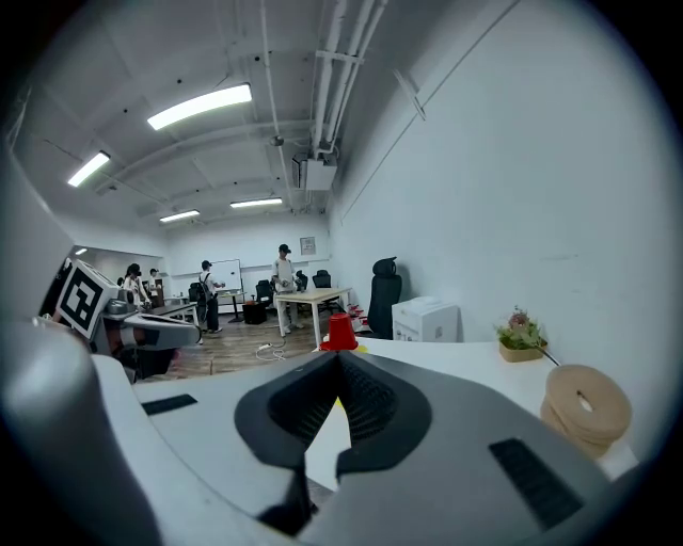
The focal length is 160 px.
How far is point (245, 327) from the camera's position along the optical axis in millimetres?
3286

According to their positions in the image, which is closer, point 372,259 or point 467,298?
point 467,298

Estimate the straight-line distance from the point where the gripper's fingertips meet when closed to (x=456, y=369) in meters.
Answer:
0.527

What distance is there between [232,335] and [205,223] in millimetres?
3921

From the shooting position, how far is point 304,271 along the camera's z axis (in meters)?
5.040

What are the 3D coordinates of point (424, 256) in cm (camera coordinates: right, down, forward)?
(60.9, -9.7, 108.8)

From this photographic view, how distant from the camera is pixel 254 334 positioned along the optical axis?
2889mm

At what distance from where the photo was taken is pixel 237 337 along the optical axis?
270.1 centimetres

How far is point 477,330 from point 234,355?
2853 mm

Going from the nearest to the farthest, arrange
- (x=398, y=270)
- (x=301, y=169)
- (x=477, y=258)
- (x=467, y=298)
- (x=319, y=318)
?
(x=477, y=258) < (x=467, y=298) < (x=398, y=270) < (x=301, y=169) < (x=319, y=318)

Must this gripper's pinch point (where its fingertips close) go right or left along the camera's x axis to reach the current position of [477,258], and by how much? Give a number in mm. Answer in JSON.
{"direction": "right", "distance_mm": 708}

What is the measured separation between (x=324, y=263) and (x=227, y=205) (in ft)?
11.405

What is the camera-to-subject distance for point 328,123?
165.4 centimetres

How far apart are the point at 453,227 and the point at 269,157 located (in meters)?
3.446

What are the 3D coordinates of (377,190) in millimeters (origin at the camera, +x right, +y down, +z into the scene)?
(408, -883, 1651)

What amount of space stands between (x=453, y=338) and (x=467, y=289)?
0.307 metres

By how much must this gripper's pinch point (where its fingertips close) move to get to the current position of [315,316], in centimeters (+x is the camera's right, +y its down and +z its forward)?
(-35.0, 60.8, 210.4)

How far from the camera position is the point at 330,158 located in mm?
2447

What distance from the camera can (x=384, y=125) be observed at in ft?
4.087

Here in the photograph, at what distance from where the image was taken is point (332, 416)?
0.305 metres

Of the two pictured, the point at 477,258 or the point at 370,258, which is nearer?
the point at 477,258

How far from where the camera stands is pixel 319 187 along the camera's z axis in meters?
3.135

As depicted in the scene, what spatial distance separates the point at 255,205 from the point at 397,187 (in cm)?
438.9

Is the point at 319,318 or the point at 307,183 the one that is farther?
the point at 319,318

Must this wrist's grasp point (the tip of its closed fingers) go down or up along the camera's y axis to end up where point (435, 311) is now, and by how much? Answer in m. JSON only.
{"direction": "down", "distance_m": 0.173}

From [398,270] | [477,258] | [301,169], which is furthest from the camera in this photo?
[301,169]

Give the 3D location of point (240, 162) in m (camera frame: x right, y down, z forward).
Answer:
(-2.043, -2.197, 2.610)
